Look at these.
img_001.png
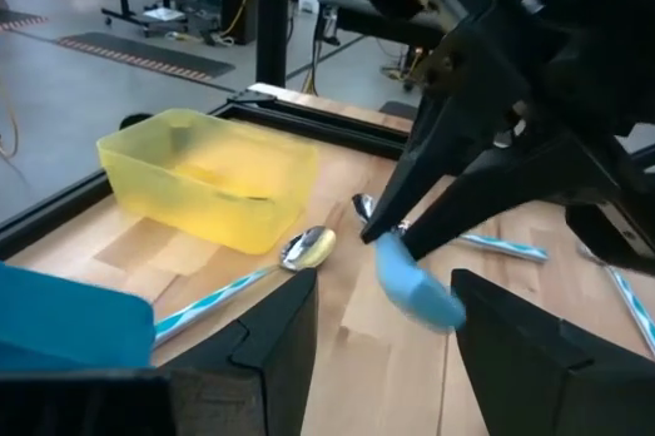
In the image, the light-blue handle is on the left.
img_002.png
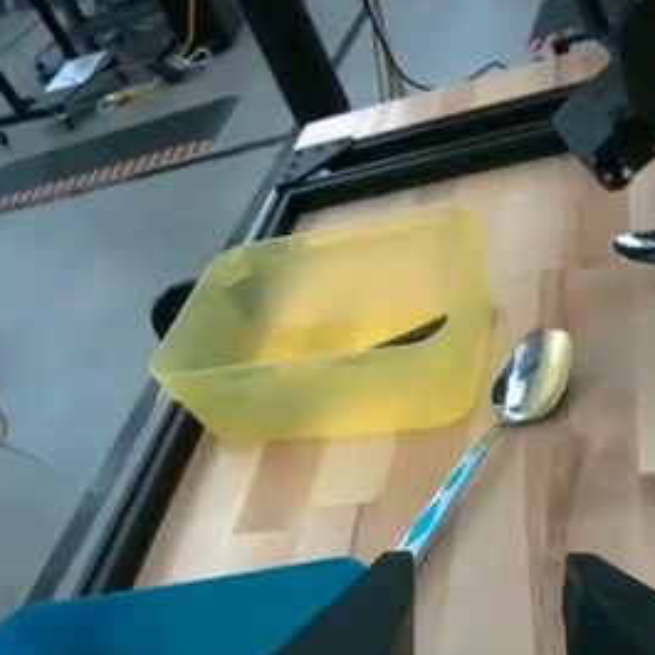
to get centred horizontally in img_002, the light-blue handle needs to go left.
